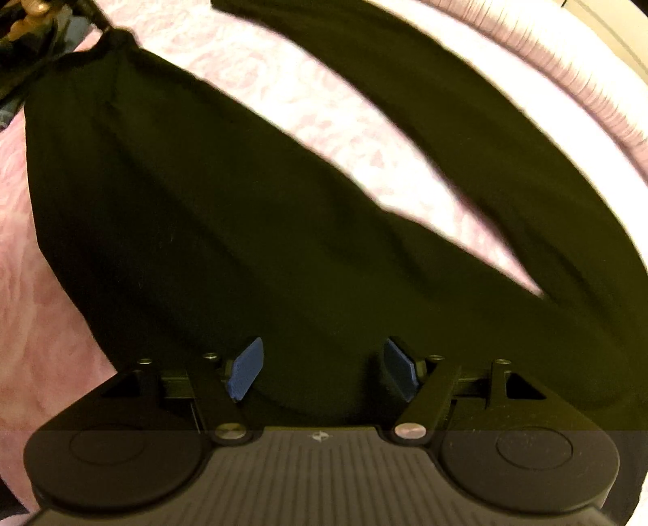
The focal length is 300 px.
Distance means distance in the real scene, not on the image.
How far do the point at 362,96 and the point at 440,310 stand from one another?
0.720 feet

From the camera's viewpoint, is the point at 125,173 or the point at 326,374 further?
the point at 125,173

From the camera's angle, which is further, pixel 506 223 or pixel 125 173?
pixel 506 223

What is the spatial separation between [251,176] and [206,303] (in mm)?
96

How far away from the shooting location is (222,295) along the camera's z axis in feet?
0.574

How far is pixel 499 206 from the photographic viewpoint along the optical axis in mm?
232

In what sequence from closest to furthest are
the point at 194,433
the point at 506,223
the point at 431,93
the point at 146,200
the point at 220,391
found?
the point at 194,433 < the point at 220,391 < the point at 146,200 < the point at 506,223 < the point at 431,93

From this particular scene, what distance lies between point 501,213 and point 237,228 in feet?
0.722

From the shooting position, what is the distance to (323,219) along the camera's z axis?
0.653 feet

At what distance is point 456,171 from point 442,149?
26 mm

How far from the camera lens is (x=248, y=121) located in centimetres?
22.2

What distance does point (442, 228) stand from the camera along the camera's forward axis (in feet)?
0.738

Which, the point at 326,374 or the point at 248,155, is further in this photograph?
the point at 248,155

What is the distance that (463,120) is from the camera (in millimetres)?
263

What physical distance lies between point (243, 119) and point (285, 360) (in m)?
0.192

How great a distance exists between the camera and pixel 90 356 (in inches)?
6.09

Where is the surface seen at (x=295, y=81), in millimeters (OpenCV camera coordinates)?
(-23, -195, 259)

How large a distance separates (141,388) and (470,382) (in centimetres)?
9.9

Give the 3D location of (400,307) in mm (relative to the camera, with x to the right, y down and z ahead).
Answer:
(48, 19, 173)

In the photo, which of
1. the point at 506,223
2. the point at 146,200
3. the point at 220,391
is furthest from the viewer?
the point at 506,223

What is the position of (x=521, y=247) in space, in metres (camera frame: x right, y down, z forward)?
(0.180, -0.025, 0.224)

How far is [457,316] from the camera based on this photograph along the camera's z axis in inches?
6.90

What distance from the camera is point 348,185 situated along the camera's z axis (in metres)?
0.209
